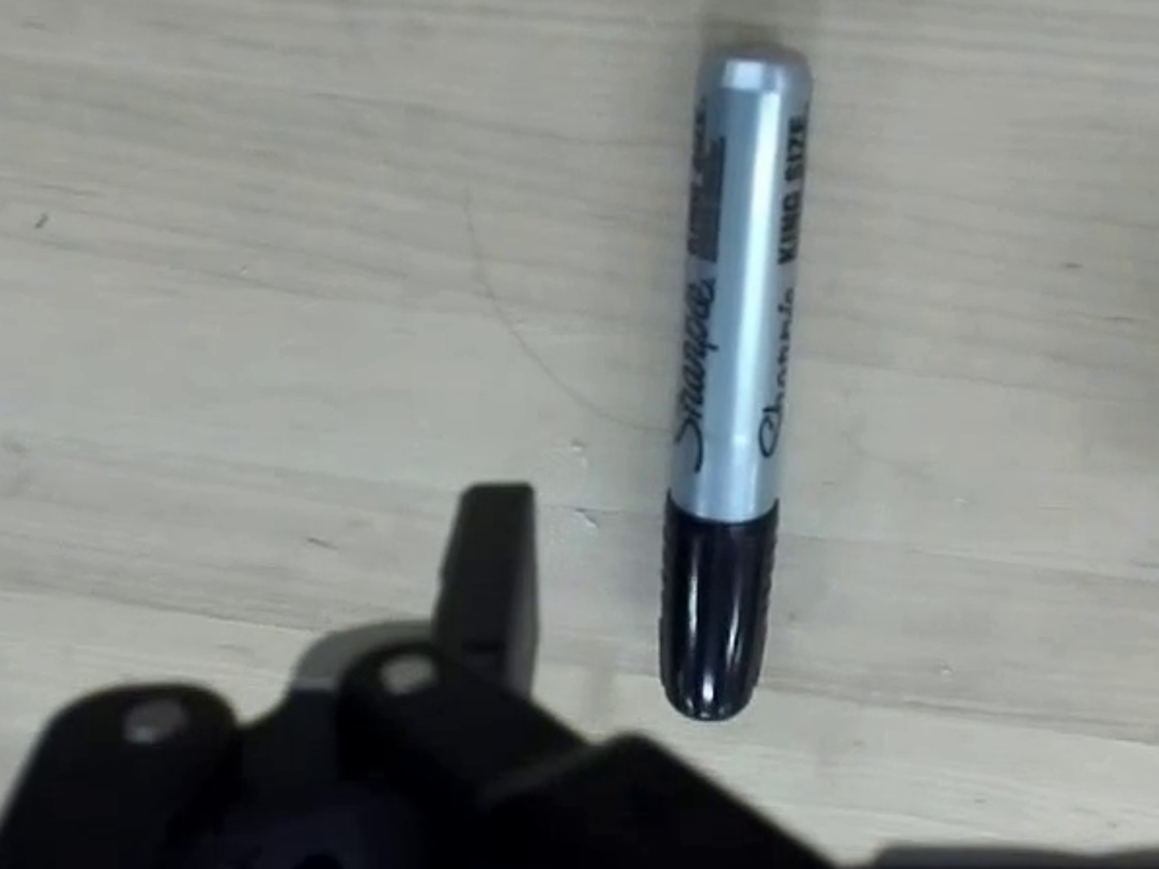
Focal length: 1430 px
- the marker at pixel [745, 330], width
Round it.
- about 2 centimeters
